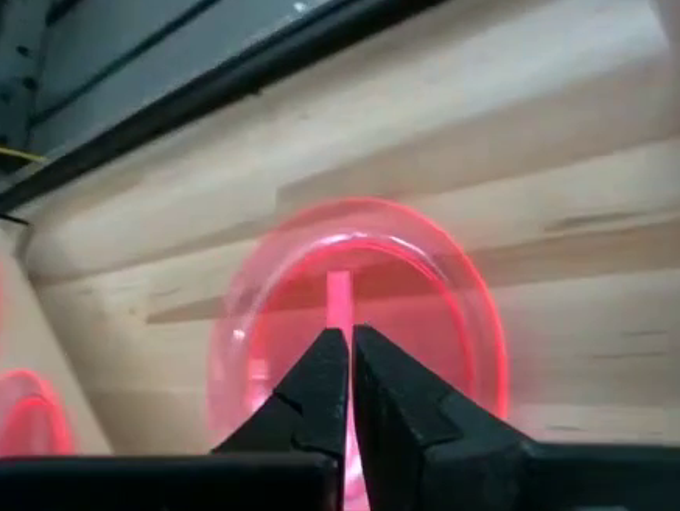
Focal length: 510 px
Estimate the distance from the camera to the plate at <416, 293>. In centimeters, please. Tell me briefly. The camera depth at the plate at <416, 293> is 22.3 centimeters.
Of the two, the surface at <72, 111> and the surface at <610, 100>, which one is farther back? Answer in a sentence. Checking the surface at <72, 111> against the surface at <610, 100>, the farther from the camera turns out to be the surface at <72, 111>.
Range to the surface at <120, 103>? In centimeters, please. Tell me briefly. The surface at <120, 103> is at a depth of 231.9 centimeters.
